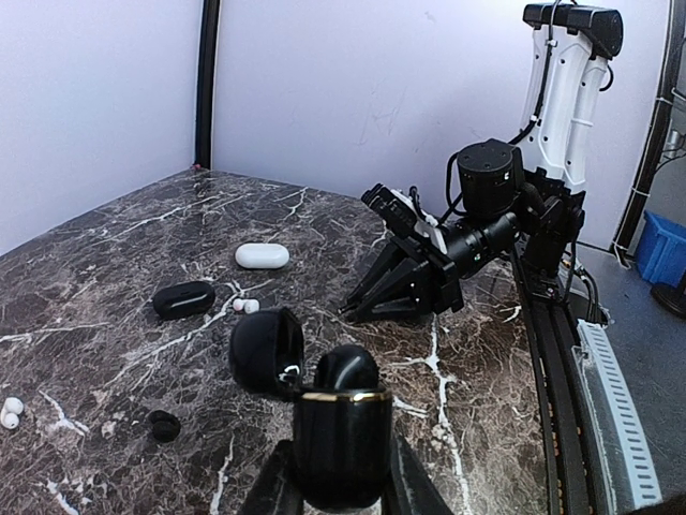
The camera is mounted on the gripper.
Between the spot at pixel <283, 91> and the spot at pixel <211, 390>, which is nearer the lens? Reply in plain English.

I'd say the spot at pixel <211, 390>.

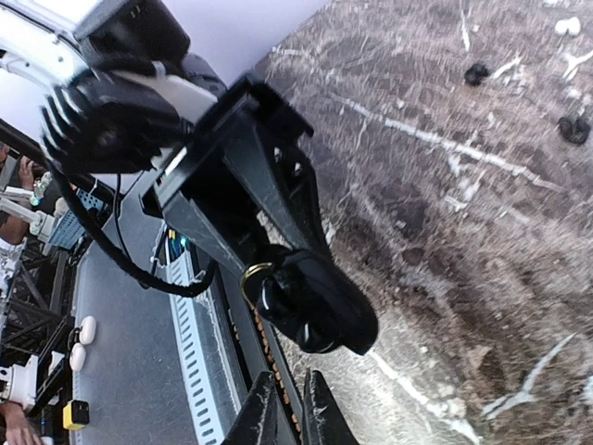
Between the spot at pixel <560, 278> and the spot at pixel <112, 157>, which is nearer the lens? Reply in plain English.

I'd say the spot at pixel <112, 157>.

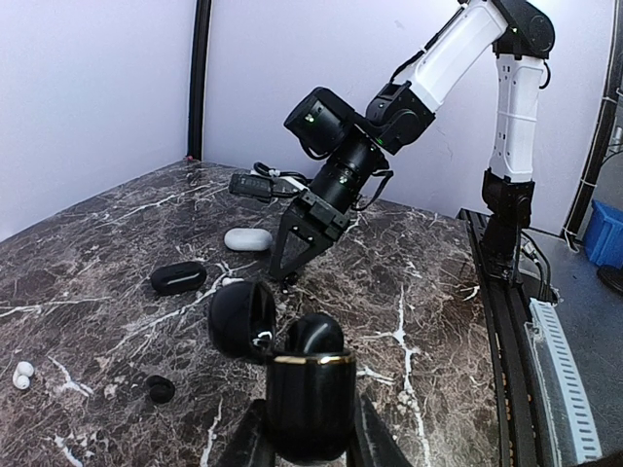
Between the spot at pixel <84, 378> and the spot at pixel <13, 191>, which is nearer the lens? Reply in plain English.

I'd say the spot at pixel <84, 378>.

